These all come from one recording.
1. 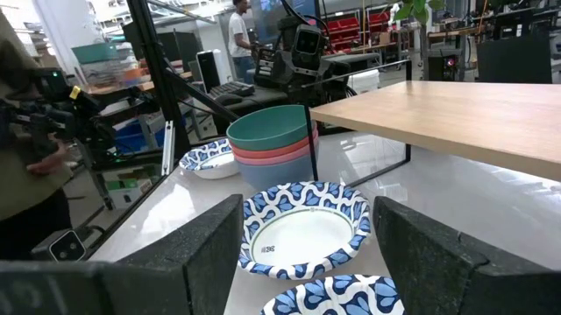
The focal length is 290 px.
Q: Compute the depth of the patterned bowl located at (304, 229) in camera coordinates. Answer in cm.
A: As far as I can tell, the patterned bowl located at (304, 229) is 38.0 cm from the camera.
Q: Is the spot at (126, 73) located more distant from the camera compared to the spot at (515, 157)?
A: Yes.
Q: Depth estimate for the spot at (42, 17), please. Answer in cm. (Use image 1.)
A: Relative to the camera, the spot at (42, 17) sits at a depth of 307.2 cm.
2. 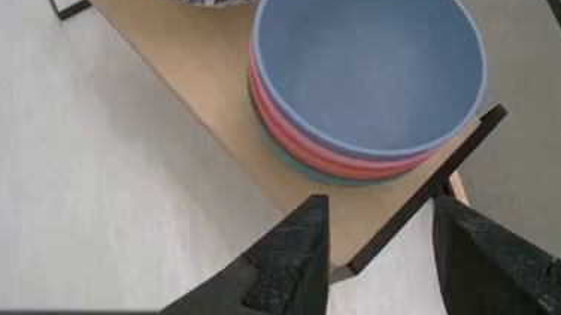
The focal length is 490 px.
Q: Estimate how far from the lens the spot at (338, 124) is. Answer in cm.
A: The spot at (338, 124) has a depth from the camera of 33.5 cm.
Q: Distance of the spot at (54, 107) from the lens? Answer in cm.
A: Along the camera's viewing axis, the spot at (54, 107) is 53.1 cm out.
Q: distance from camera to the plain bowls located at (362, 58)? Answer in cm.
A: The plain bowls located at (362, 58) have a depth from the camera of 34.5 cm.
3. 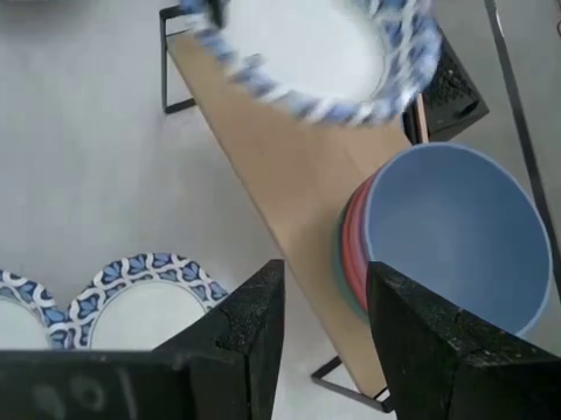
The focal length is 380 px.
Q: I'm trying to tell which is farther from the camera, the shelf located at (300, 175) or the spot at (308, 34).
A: From the camera's viewpoint, the farther of the shelf located at (300, 175) and the spot at (308, 34) is the shelf located at (300, 175).
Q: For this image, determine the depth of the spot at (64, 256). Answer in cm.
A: The range from the camera to the spot at (64, 256) is 44.3 cm.
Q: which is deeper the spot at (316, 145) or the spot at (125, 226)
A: Of the spot at (316, 145) and the spot at (125, 226), the more distant from the viewpoint is the spot at (125, 226).
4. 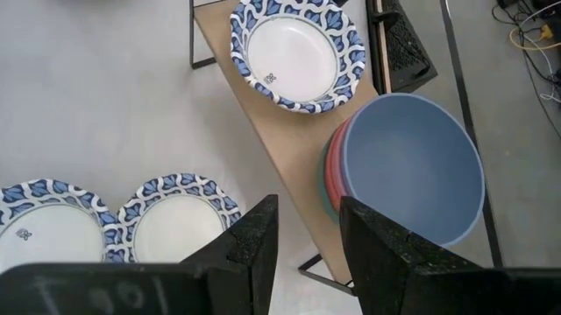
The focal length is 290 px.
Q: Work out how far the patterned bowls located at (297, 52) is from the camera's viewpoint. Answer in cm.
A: The camera sees the patterned bowls located at (297, 52) at a depth of 38.3 cm.
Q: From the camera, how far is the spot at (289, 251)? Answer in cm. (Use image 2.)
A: The camera's distance to the spot at (289, 251) comes out to 7.8 cm.
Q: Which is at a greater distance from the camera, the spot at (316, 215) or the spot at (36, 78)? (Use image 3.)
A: From the camera's viewpoint, the farther of the spot at (316, 215) and the spot at (36, 78) is the spot at (36, 78).
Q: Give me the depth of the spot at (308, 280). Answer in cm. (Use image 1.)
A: The spot at (308, 280) has a depth from the camera of 29.8 cm.
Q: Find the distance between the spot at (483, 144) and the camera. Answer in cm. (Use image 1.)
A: Along the camera's viewing axis, the spot at (483, 144) is 19.9 cm out.
